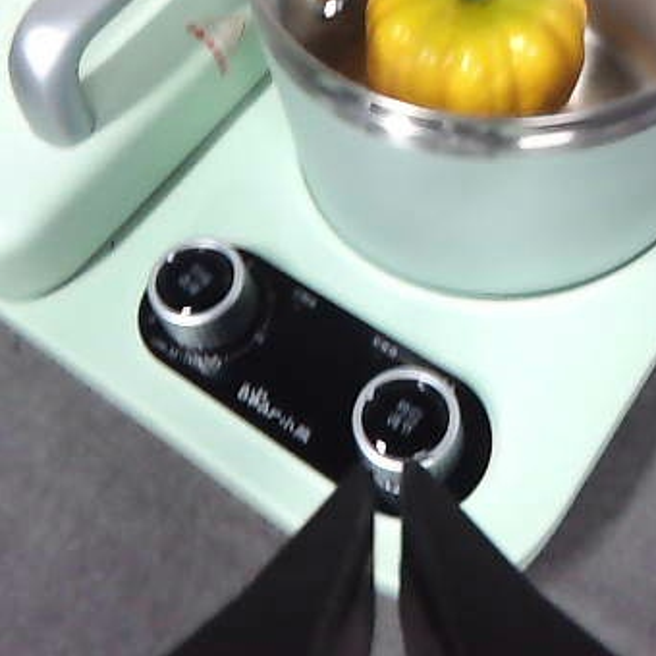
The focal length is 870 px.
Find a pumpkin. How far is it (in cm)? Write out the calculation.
Pixel: (479, 18)
Endpoints: (365, 16), (583, 29)
Size in pixels = √((583 - 365)² + (29 - 16)²) = 218 px
Actual size ≈ 7.4 cm
Depth = focal length × actual size / size in pixels = 870 × 7.4 / 218 = 29.5 cm
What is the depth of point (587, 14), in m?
0.31
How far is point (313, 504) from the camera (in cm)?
27.0
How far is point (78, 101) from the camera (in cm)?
29.1
